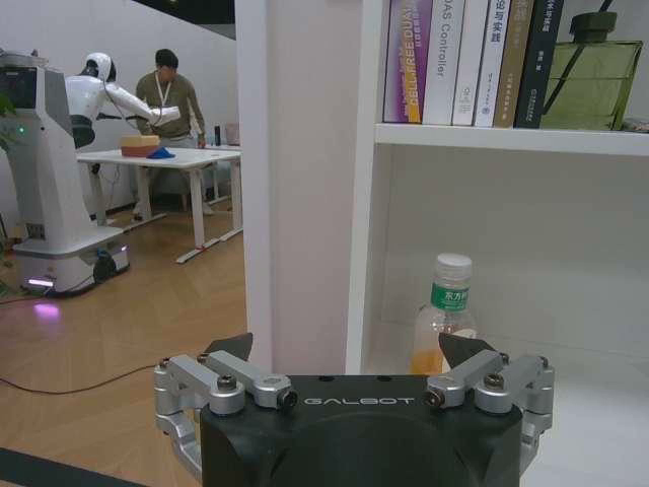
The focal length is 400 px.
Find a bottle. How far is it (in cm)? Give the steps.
Location: (447, 315)
Edges: (419, 312), (471, 318)
Size in pixels = sqrt((471 - 419)^2 + (318 - 312)^2) = 52 px
Actual size: about 5.9 cm
Distance = focal length * actual size / size in pixels = 400 * 5.9 / 52 = 45.4 cm
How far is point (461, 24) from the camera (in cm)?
39.3
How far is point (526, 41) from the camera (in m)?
0.383
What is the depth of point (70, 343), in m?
1.915
